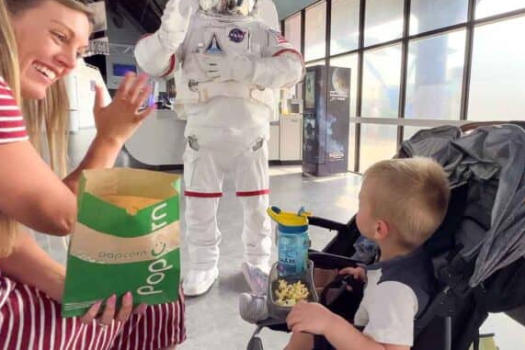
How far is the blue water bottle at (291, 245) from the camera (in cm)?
103.5
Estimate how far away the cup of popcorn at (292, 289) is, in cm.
97.1
